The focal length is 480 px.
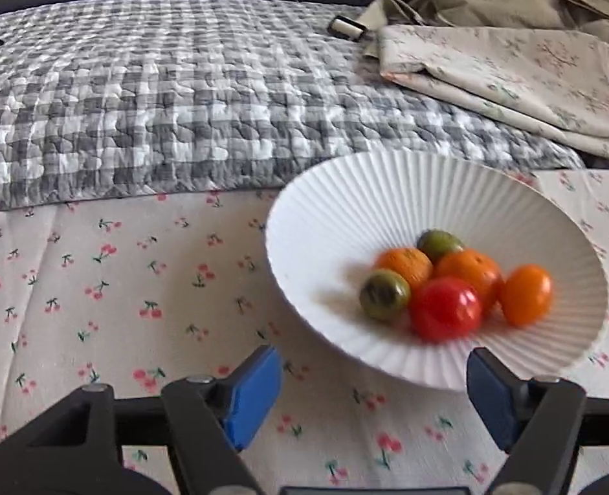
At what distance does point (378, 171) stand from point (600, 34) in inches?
16.97

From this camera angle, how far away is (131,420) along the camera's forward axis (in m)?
0.089

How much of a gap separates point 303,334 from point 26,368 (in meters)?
0.163

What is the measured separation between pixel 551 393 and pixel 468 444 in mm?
150

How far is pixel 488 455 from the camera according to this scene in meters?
0.213

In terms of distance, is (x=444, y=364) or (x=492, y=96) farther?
(x=492, y=96)

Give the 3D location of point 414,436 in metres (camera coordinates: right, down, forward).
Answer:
(0.052, 0.094, 0.222)

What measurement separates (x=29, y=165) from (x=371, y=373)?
0.298 metres

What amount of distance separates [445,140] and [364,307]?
8.39 inches

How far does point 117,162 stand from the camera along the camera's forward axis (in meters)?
0.346

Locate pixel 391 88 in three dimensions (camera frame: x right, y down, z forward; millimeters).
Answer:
(78, -148, 427)

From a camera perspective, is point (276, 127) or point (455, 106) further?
point (455, 106)

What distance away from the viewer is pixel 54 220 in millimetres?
331

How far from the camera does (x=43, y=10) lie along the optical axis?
62.5 cm

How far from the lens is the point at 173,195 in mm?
355

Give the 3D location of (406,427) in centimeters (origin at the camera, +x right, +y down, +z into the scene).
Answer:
(4.9, 9.0, 22.6)

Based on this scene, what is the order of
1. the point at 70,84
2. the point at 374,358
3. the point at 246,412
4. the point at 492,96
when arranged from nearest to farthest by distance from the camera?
the point at 246,412
the point at 374,358
the point at 70,84
the point at 492,96

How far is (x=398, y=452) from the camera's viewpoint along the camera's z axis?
0.705 ft

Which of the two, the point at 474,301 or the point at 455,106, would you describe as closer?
the point at 474,301

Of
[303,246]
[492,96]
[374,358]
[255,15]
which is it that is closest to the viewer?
[374,358]

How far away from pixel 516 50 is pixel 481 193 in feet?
1.011

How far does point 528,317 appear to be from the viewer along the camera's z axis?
0.811 ft

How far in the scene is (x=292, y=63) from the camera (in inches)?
17.52
